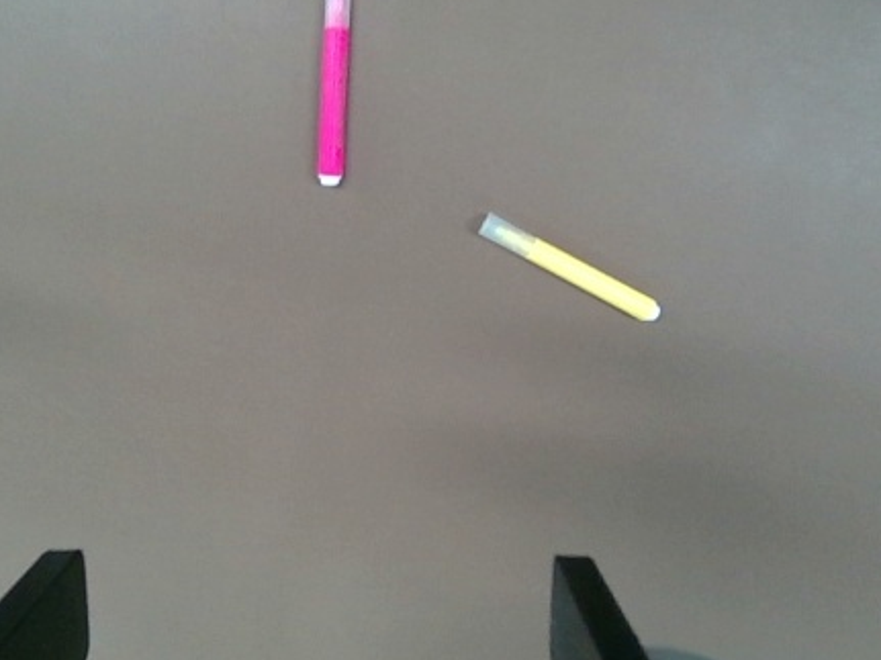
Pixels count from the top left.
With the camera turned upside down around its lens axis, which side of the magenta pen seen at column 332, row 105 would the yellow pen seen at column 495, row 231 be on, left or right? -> left
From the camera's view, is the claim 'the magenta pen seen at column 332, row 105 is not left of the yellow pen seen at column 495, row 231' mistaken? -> yes
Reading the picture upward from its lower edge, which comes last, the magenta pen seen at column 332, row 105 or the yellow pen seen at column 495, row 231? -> the magenta pen
